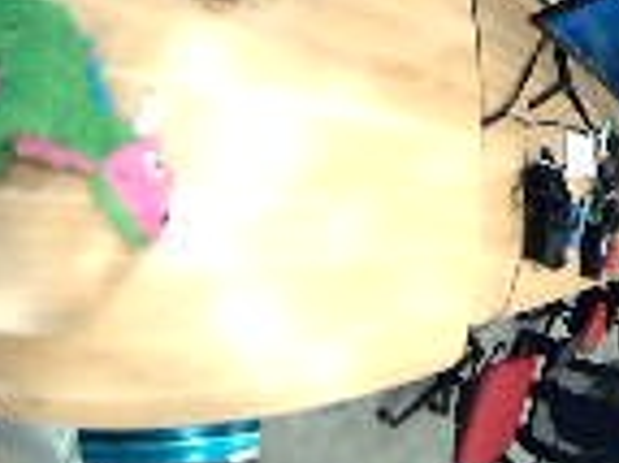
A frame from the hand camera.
Between the wooden table at column 305, row 222 and the spot at pixel column 162, row 45, the object deeper in the scene is the wooden table at column 305, row 222.
The depth of the spot at pixel column 183, row 404 is 0.293 m.
Depth comparison of the spot at pixel column 448, row 400 and the spot at pixel column 430, row 305: the farther is the spot at pixel column 448, row 400.
Taking depth into account, the spot at pixel column 491, row 430 and the wooden table at column 305, row 222 are 1.315 m apart.
Measured from the camera, the closer of the spot at pixel column 491, row 430 and the spot at pixel column 123, row 430 is the spot at pixel column 123, row 430.
